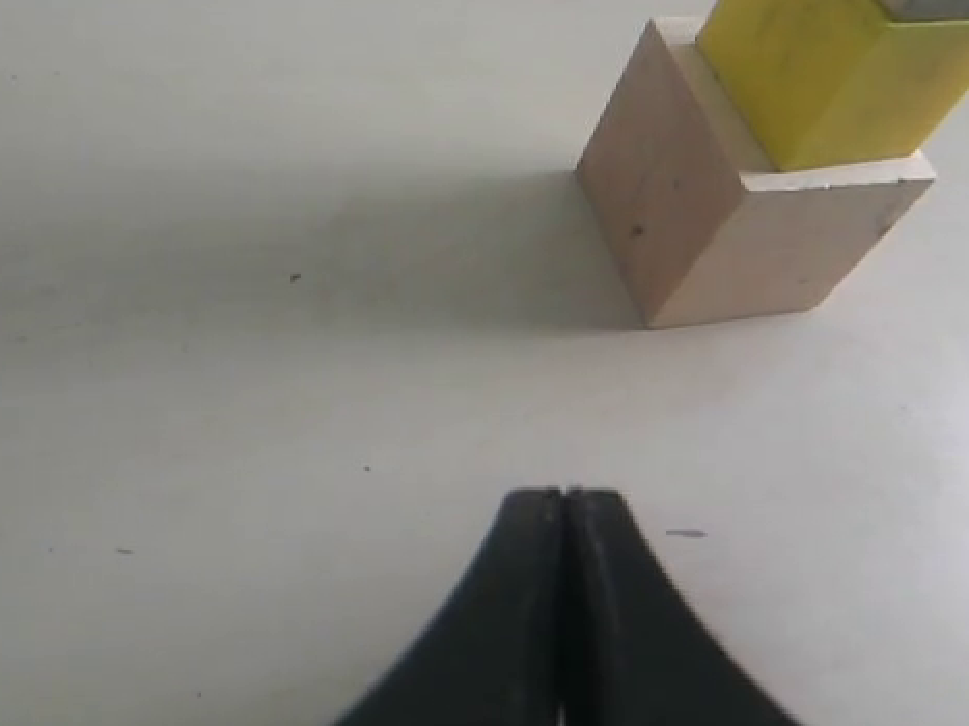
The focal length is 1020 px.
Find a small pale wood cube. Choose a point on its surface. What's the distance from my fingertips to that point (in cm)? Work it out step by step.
Where the fingertips would meet: at (576, 566), depth: about 12.0 cm
Small pale wood cube: at (716, 235), depth: about 32.8 cm
Forward = object depth - fingertip depth = 32.8 - 12.0 = 20.8 cm
Right of the fingertips: about 4.8 cm
Down from the fingertips: about -5.1 cm
Total distance = sqrt(forward^2 + right^2 + down^2) = sqrt(20.8^2 + 4.8^2 + (-5.1)^2) = 21.9 cm
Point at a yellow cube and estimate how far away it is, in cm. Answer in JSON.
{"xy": [837, 81], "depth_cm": 29.4}
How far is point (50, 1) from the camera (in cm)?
36.6
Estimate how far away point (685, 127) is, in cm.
33.5
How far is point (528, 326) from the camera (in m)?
0.35
